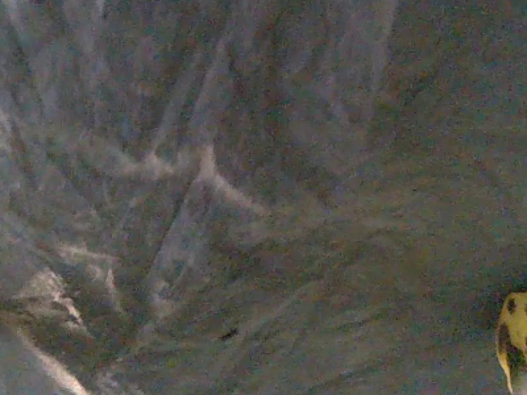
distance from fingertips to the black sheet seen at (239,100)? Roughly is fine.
4 cm.
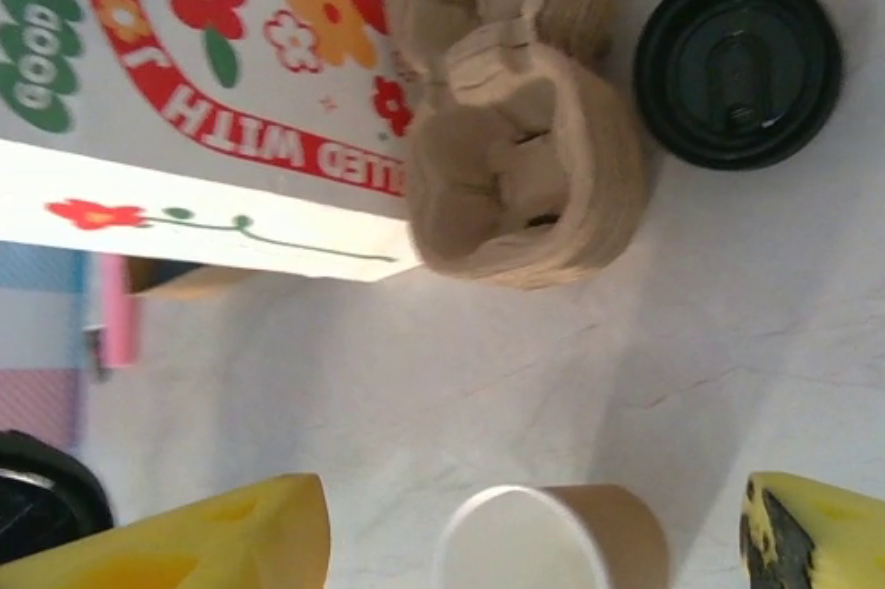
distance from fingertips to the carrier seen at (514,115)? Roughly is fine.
28 cm.
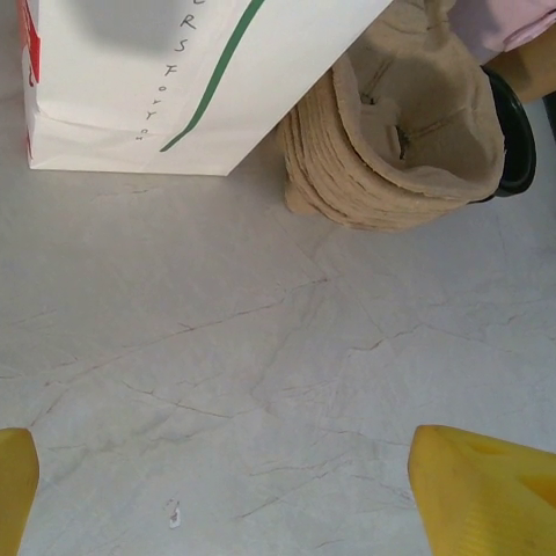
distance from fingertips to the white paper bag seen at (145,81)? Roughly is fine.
14 cm.
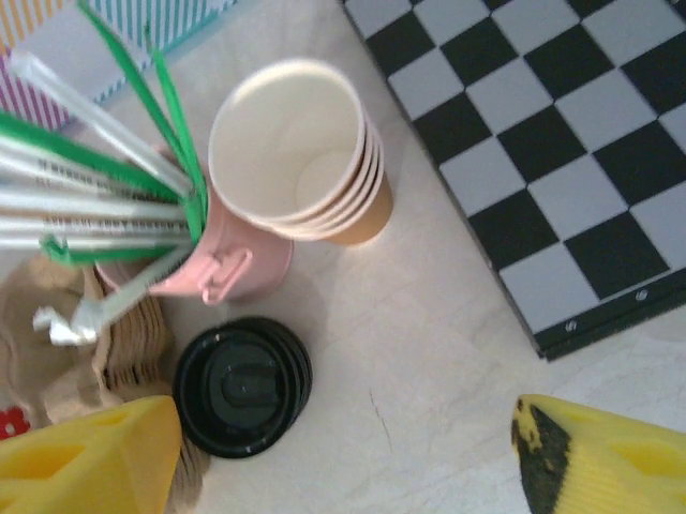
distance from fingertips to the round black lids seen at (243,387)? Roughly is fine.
23 cm.
